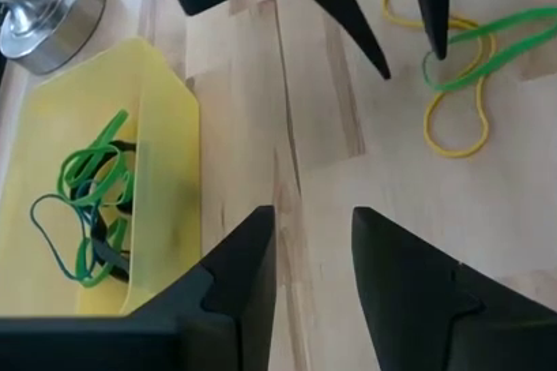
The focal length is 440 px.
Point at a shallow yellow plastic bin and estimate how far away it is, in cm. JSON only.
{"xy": [127, 81], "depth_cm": 33.7}
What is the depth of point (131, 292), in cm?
22.1
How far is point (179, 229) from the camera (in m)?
0.272
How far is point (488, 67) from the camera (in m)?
0.239
